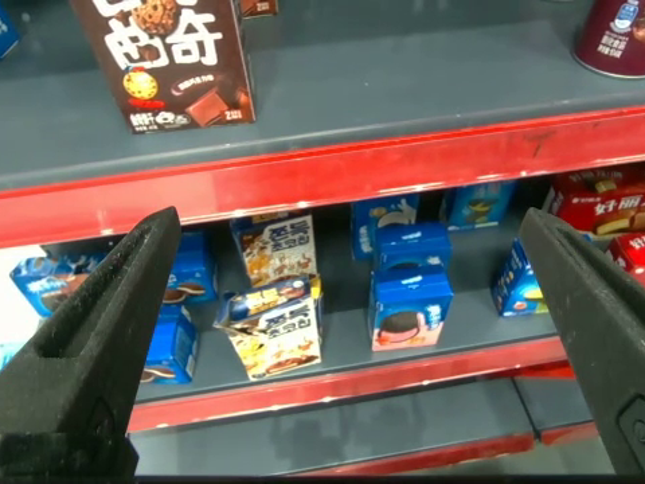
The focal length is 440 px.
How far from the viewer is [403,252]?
0.591m

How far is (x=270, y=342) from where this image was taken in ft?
1.768

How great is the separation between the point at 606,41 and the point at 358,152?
203mm

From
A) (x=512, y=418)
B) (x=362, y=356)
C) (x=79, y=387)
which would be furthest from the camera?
(x=512, y=418)

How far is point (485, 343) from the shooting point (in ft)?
2.101

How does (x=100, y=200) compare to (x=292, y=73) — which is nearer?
(x=100, y=200)

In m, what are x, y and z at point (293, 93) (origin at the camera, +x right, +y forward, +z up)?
(-0.022, 0.331, 0.112)

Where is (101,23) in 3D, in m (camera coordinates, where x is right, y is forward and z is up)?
(-0.128, 0.250, 0.126)

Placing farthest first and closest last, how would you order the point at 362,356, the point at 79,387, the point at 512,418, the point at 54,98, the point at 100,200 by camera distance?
the point at 512,418 > the point at 362,356 > the point at 54,98 > the point at 100,200 > the point at 79,387

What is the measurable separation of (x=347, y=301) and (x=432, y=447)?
463mm

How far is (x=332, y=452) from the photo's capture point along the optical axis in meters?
0.918

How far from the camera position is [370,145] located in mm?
298

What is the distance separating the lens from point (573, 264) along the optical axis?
102 mm

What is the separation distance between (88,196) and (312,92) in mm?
176

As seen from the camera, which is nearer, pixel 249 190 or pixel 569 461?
pixel 249 190

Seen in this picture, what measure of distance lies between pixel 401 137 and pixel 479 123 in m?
0.056

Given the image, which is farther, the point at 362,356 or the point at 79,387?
the point at 362,356

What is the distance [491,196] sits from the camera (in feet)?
2.372

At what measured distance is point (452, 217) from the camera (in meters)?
0.753

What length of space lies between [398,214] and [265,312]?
0.909 ft

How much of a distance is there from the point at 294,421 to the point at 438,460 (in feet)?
1.077

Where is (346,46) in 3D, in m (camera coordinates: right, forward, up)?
(0.020, 0.373, 0.166)

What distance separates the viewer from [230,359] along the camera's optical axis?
0.617 metres
